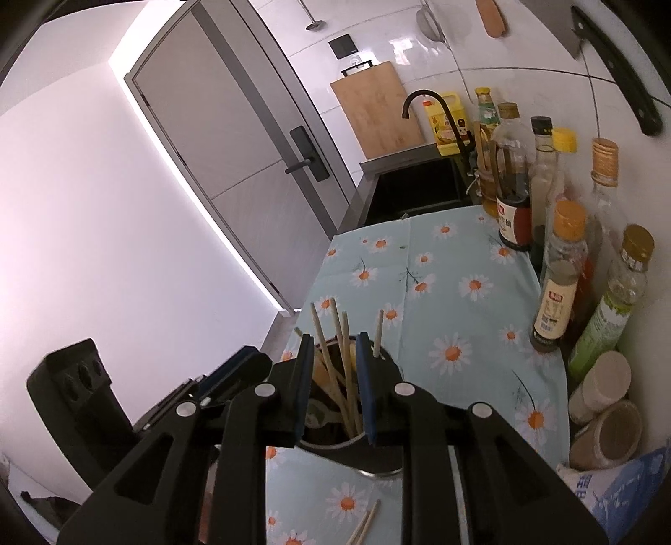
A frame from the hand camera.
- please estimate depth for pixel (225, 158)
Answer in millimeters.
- 1179 millimeters.
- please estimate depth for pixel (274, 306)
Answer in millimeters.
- 1985 millimeters.
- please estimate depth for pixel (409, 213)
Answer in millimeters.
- 976 millimeters.
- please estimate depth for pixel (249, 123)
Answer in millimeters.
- 1019 millimeters.
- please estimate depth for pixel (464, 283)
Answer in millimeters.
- 400 millimeters.
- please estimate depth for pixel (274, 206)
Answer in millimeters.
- 1347 millimeters.
